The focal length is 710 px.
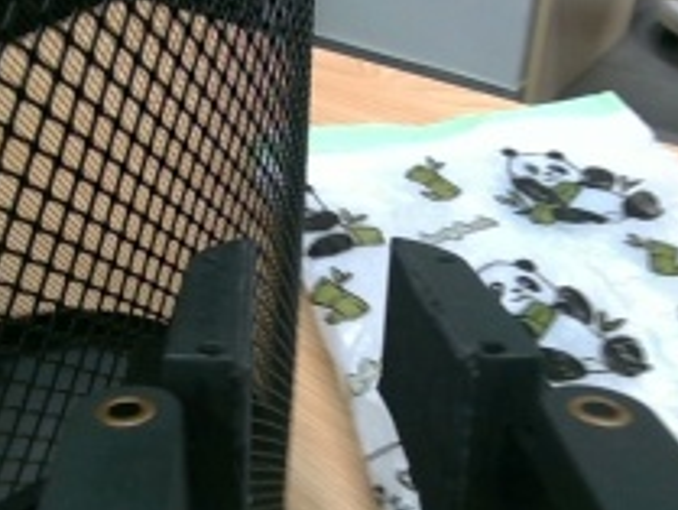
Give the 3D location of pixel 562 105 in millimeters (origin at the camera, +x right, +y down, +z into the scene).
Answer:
(138, -93, 459)

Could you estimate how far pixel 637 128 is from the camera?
0.440 metres

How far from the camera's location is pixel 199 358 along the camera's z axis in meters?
0.074

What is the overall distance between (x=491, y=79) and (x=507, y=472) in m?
1.647

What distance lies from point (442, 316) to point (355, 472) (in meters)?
0.201

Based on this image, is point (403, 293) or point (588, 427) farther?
point (403, 293)

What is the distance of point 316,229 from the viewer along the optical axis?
0.356 m

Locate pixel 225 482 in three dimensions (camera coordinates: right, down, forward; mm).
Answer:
(-13, 26, 78)

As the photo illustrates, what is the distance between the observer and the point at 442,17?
1624mm

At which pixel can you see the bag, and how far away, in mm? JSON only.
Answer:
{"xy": [582, 235], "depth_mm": 358}

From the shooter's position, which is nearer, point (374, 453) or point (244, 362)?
point (244, 362)

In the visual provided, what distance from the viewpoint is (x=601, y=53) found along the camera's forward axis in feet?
6.126

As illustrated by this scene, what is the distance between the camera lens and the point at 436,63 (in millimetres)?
1701

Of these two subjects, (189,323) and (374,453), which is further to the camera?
(374,453)

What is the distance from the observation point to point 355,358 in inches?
11.93

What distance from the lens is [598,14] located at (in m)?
1.735

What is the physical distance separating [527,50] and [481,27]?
111 millimetres

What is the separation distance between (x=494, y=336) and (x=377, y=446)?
195 millimetres
